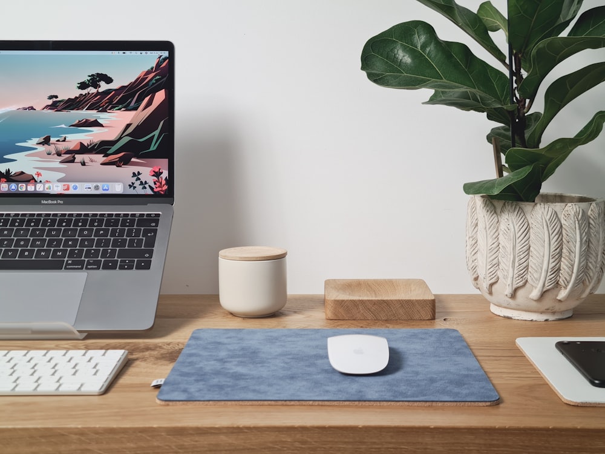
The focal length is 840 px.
The white ceramic container — how wide is it in reality (centimetres)?
Answer:
It's about 8.1 centimeters across.
How far is the white ceramic container located at (253, 280) located from the wooden block located at (378, 299) (centimetres)?
Answer:
My estimate is 14.6 centimeters.
Not the pixel distance, the real one: how far is the white mouse located at (358, 353) from the large green leaf located at (431, 65) (centimetres)?
Answer:
33.7 centimeters or so.
What is the depth value of the white mouse located at (358, 353) (centimetres)?
Answer:
Roughly 81.2 centimeters from the viewpoint.
Can u tell how long the wooden lid on jar is
Give it in centimetres.
Answer:
Best guess, 8.0 centimeters.
What is the maximum extent of the wooden block located at (378, 299) (centimetres)?
Answer:
I make the wooden block located at (378, 299) about 12.7 centimeters.
